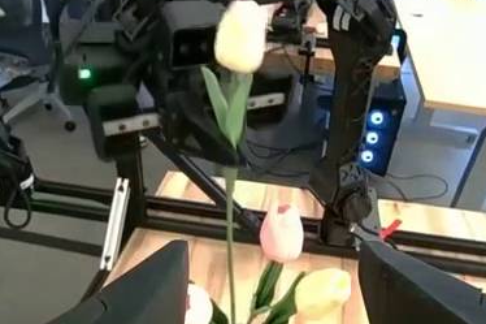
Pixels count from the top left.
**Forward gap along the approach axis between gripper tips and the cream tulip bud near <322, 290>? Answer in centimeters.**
About 14.3 centimeters along the axis.

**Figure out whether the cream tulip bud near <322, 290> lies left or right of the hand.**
Right.

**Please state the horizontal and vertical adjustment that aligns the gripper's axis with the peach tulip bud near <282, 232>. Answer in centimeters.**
It's 1.5 centimeters to the right and 7.1 centimeters down in the gripper's frame.

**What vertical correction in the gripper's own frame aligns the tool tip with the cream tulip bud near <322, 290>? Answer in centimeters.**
The gripper's vertical error to the cream tulip bud near <322, 290>, expressed in its own frame, is 10.4 centimeters down.

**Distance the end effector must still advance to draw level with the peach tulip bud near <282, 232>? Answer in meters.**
About 0.163 meters.

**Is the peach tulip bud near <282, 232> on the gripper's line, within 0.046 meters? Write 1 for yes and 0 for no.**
0

